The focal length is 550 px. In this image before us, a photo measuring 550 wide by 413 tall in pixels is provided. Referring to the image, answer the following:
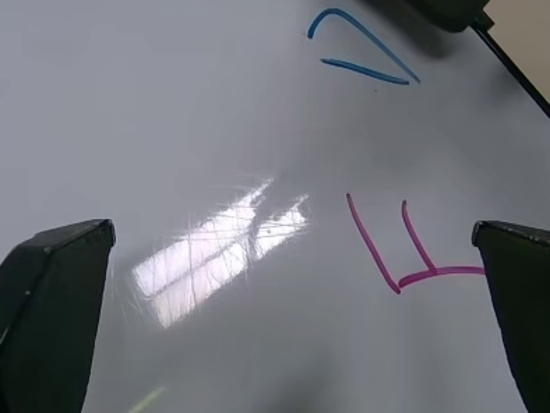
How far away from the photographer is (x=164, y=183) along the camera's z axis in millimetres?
154

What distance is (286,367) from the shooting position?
14.6 cm

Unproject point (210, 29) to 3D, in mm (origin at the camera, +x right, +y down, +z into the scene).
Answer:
(-22, -59, 182)

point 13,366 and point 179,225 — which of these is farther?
point 179,225

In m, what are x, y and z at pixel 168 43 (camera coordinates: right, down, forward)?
(-0.034, -0.052, 0.173)

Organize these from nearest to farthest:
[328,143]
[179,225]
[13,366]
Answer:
1. [13,366]
2. [179,225]
3. [328,143]

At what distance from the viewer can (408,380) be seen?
156 millimetres

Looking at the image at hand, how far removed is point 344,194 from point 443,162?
43 mm

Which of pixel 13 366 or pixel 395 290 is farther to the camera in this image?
pixel 395 290

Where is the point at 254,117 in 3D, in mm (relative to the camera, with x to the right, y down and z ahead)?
(-7, -28, 174)

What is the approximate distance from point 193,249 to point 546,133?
0.490 feet

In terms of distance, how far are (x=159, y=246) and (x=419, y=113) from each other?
0.106m

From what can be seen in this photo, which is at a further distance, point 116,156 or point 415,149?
point 415,149

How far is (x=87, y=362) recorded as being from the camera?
8.8cm

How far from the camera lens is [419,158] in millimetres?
190

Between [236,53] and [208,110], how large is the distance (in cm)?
2.6

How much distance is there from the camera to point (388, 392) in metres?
0.153

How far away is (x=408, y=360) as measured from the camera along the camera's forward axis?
6.24 inches

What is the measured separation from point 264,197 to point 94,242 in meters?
0.076

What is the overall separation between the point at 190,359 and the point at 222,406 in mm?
14

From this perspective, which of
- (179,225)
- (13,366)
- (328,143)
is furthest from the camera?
(328,143)

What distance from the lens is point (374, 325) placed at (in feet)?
0.523

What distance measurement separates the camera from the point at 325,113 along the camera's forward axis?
184 millimetres
